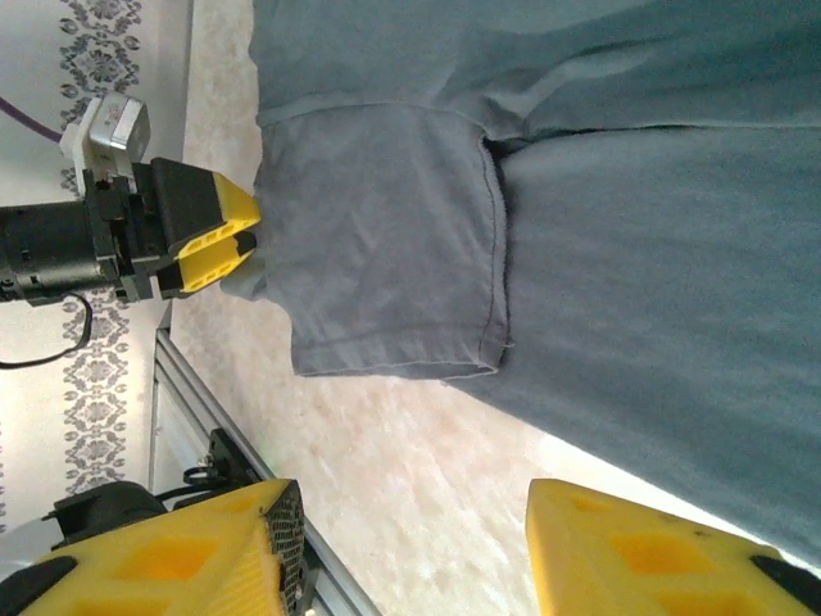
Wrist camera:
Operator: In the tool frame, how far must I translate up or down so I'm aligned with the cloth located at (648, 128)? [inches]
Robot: Up 2.1 in
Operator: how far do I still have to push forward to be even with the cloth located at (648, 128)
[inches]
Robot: 5.1 in
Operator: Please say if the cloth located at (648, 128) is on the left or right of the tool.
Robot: Right
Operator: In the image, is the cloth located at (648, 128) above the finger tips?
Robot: Yes
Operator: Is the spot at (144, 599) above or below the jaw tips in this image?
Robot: Below
